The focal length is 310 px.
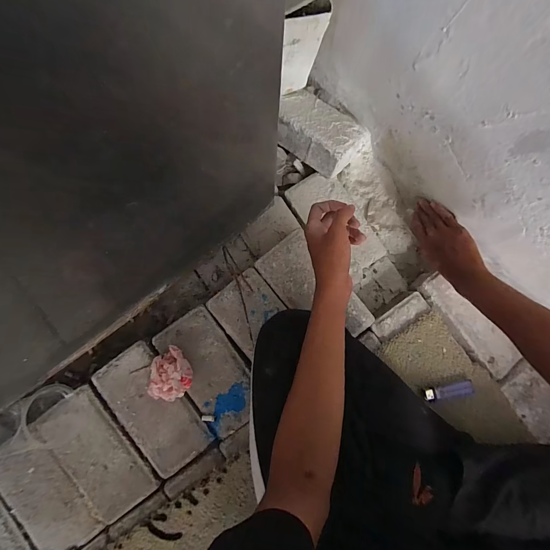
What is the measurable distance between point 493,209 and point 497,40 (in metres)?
0.214

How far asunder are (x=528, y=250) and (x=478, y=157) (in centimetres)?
15.3

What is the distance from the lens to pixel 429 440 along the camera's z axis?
1.425 ft

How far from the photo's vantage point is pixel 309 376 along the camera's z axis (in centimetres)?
38.1

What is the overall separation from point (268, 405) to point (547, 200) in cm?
44.0

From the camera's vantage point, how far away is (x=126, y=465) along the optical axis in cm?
50.8

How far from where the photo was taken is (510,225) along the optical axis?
0.449m

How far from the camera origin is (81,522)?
51.4cm

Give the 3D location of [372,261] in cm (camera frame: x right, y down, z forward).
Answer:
(18.8, -2.7, 60.2)

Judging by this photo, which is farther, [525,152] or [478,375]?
[478,375]

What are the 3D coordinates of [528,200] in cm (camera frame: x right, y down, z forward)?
(32.7, -9.6, 40.4)

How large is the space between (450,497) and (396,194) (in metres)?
0.501

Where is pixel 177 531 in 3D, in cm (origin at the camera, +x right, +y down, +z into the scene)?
(-15.6, 40.9, 50.0)

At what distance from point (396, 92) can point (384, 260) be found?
0.283 m

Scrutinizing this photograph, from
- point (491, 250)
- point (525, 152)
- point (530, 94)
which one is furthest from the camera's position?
point (491, 250)

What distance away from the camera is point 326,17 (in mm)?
476

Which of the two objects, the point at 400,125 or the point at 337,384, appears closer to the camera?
the point at 337,384

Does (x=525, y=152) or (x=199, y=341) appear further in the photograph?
(x=199, y=341)

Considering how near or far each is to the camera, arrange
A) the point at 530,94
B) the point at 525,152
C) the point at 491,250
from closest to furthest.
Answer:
the point at 530,94
the point at 525,152
the point at 491,250

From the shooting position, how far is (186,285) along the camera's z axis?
585mm

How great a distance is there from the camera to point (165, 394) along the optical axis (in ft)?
1.541

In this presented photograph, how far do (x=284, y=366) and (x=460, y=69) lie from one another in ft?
1.440

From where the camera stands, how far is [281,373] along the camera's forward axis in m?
0.434
